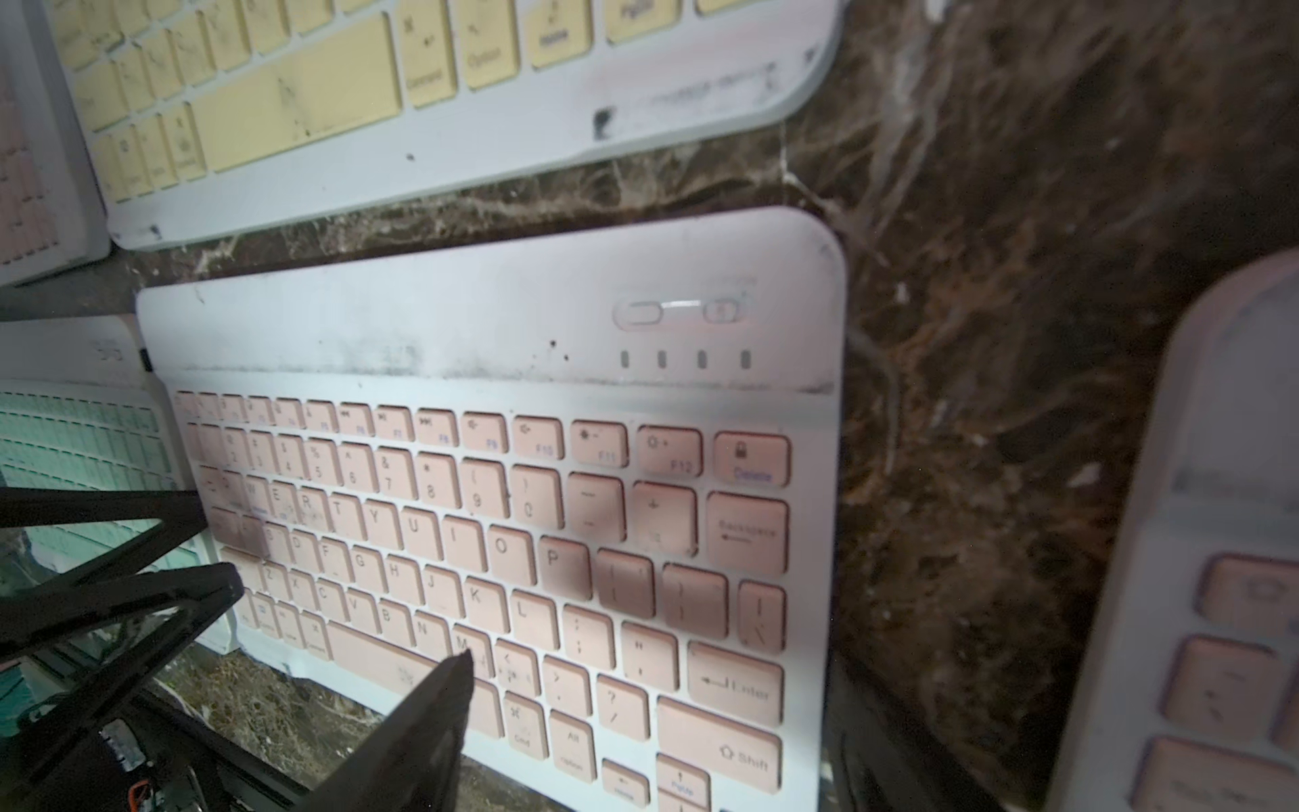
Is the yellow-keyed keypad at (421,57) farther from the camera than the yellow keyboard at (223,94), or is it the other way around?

yellow keyboard

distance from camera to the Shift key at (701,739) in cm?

10.4

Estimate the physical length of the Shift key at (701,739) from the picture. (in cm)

2.8

